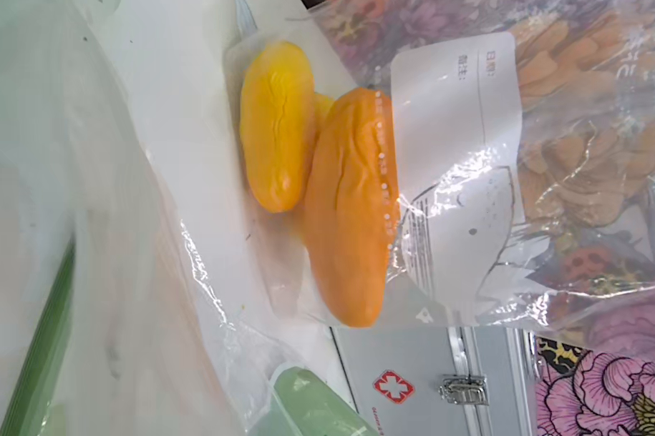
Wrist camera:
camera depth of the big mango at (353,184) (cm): 32
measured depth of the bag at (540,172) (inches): 12
